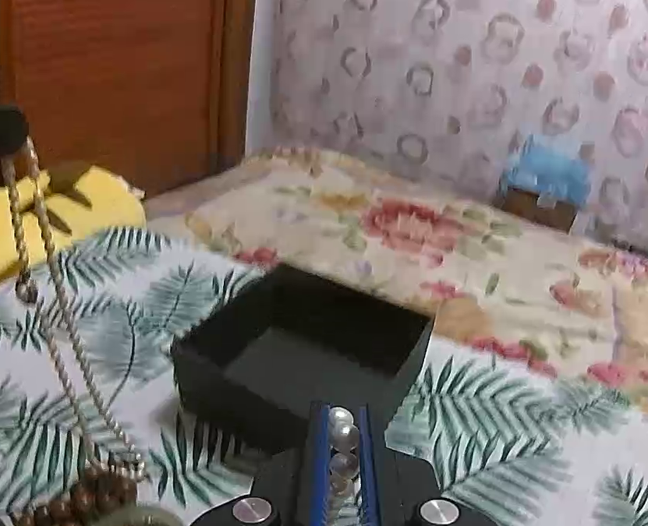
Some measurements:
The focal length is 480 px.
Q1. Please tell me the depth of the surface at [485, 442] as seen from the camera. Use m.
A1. Roughly 0.298m

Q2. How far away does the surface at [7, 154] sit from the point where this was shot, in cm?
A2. Roughly 14.0cm

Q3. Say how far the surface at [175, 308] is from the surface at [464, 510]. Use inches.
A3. Roughly 14.4in

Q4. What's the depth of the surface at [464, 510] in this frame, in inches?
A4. Roughly 2.9in

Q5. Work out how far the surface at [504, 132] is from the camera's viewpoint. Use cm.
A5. Roughly 195.7cm

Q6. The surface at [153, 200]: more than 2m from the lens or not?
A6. No

